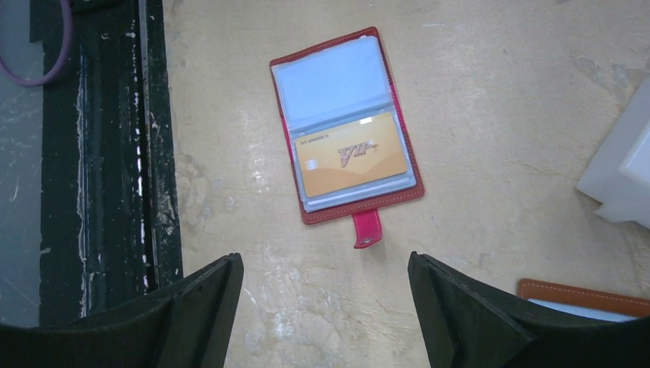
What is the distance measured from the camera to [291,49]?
322mm

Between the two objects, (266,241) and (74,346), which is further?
(266,241)

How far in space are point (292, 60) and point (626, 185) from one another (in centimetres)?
26.7

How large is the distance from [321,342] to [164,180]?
0.690 ft

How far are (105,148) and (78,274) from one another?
0.125 metres

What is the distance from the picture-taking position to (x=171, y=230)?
0.317m

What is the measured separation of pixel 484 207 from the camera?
263mm

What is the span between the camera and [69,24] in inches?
14.56

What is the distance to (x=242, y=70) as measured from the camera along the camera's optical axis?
1.077 ft

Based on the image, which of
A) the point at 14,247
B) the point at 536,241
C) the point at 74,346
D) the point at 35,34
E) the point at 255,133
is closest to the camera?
the point at 74,346

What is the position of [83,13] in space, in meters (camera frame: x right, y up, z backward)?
(-0.269, 0.190, -0.376)

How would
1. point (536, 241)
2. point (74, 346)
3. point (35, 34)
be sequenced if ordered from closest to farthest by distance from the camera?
1. point (74, 346)
2. point (536, 241)
3. point (35, 34)

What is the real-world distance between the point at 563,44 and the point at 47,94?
50.6 cm

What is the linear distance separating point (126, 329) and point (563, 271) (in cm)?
28.2

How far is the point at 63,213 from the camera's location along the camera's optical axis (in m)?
0.332

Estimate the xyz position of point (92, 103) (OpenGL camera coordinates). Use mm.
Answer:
(-245, 85, -354)

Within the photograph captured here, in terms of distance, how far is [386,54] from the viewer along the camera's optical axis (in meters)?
0.302

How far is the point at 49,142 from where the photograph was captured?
13.82 inches

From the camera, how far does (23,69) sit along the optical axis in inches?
14.79

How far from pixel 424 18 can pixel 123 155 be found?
1.039ft

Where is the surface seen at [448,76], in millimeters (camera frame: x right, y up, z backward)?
(107, 92, -287)

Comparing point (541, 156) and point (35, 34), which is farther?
point (35, 34)
